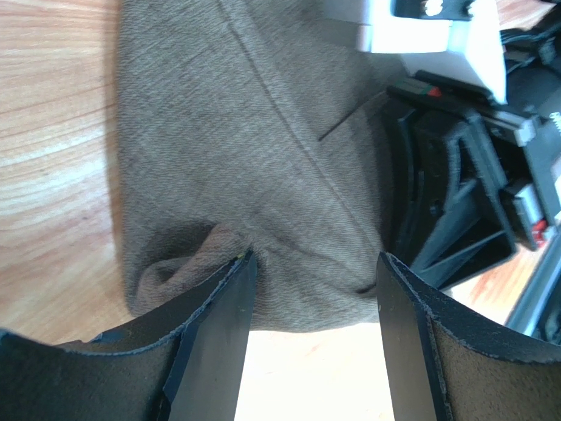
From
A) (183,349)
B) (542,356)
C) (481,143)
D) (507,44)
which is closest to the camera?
(542,356)

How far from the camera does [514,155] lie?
17.0 centimetres

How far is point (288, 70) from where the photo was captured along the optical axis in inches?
7.82

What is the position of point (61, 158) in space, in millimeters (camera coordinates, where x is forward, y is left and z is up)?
(142, 75, 18)

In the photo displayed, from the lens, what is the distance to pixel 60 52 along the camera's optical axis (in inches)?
5.57

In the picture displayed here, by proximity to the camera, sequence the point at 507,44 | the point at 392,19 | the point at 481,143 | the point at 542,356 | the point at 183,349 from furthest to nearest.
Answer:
the point at 507,44 → the point at 481,143 → the point at 392,19 → the point at 183,349 → the point at 542,356

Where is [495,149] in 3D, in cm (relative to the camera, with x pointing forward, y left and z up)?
(17.4, -9.9, 2.8)

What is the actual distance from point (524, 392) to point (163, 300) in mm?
123

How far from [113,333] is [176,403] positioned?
0.02 m

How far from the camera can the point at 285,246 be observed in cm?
17.8

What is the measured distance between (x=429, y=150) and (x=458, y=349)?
12.3 cm

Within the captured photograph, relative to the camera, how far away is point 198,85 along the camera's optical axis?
6.44 inches

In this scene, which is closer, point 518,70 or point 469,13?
point 469,13

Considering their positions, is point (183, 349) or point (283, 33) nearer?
point (183, 349)

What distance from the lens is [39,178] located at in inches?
5.44

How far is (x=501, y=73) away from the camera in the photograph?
155 mm

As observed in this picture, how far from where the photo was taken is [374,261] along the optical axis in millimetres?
210

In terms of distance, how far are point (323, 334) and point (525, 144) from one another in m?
0.14

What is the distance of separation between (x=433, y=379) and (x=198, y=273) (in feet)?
0.30

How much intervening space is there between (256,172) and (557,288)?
0.42 metres

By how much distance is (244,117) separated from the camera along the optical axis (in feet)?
0.57

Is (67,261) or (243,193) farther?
(243,193)

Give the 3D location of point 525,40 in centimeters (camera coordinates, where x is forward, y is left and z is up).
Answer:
(18.4, -12.2, 8.5)
